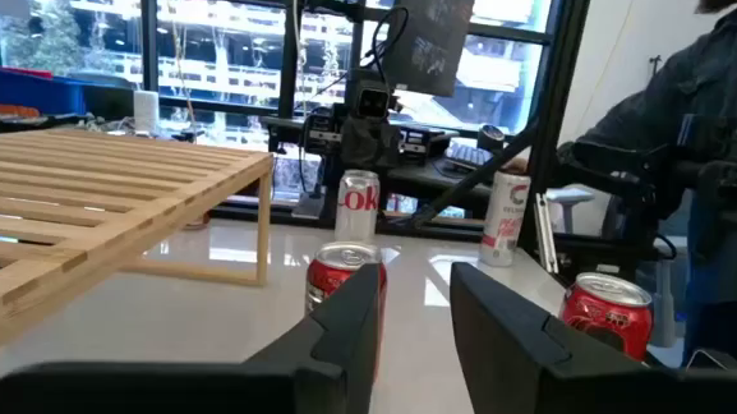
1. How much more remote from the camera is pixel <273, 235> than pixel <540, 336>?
25.0in
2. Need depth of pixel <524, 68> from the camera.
127.6in
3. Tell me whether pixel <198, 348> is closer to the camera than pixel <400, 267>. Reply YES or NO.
YES
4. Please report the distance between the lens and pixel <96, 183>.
11.1in
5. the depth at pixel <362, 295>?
3.3in
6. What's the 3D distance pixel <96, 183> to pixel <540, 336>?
12.1in
